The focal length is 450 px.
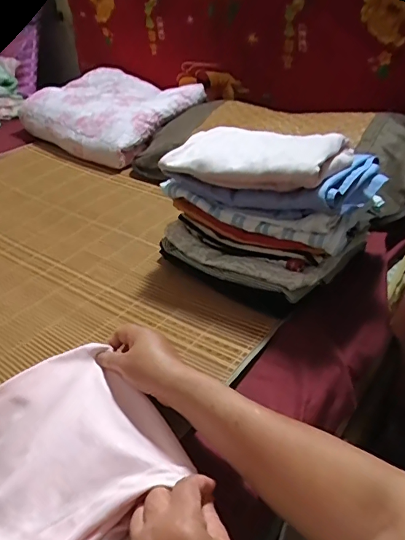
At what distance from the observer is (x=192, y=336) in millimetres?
638

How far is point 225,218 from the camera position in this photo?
688 millimetres

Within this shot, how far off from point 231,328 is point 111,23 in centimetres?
113.6

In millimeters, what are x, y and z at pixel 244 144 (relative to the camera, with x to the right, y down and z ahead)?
(65, -194, 694)

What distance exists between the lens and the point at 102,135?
1.138 m

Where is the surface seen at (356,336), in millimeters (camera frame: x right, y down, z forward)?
(213, 92, 624)

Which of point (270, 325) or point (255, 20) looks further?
point (255, 20)

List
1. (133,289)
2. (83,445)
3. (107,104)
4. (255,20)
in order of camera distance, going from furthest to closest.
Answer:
1. (107,104)
2. (255,20)
3. (133,289)
4. (83,445)

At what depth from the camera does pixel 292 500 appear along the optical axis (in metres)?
0.374

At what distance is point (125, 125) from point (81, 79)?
436 mm

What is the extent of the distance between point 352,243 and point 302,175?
0.670ft

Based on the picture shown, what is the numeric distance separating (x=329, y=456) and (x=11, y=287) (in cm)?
59.5

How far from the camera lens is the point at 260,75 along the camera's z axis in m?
1.214

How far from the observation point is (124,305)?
2.346 ft

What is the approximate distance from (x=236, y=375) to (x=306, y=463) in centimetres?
19.4

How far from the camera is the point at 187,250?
2.407ft

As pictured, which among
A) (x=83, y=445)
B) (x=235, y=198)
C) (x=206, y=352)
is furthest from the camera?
(x=235, y=198)

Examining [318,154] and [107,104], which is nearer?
[318,154]

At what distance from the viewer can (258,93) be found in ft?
4.116

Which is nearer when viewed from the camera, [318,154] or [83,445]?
[83,445]

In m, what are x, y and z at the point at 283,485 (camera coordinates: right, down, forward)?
(0.068, 0.182, 0.382)

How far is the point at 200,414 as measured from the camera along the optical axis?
0.447 meters

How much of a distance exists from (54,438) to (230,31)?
108.0 centimetres
